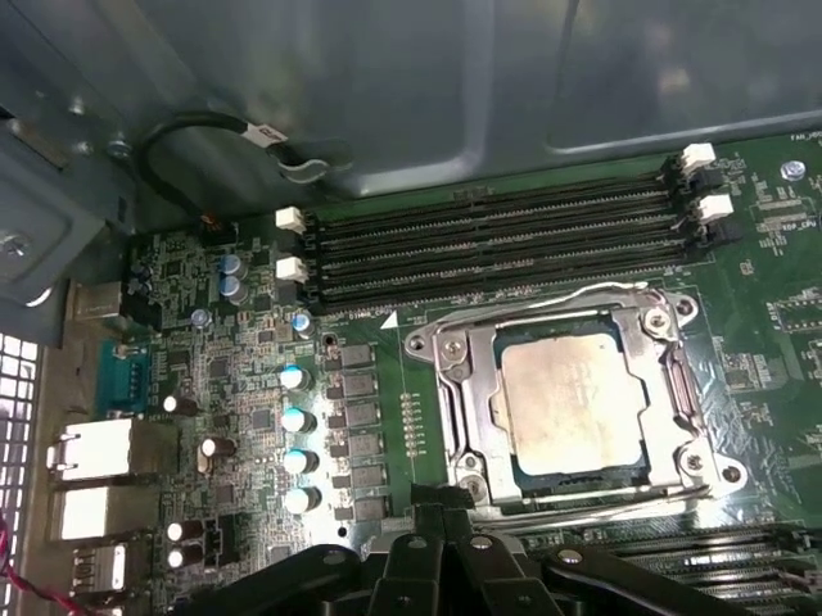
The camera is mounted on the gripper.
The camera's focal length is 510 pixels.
Can the hand, opened 11 centimetres, get around the cpu? Answer yes or no.
yes
Depth to the cpu, please.
approx. 16.6 centimetres
How far does the cpu located at [572, 404] sit from the green motherboard located at [233, 386]?
approx. 12.1 centimetres
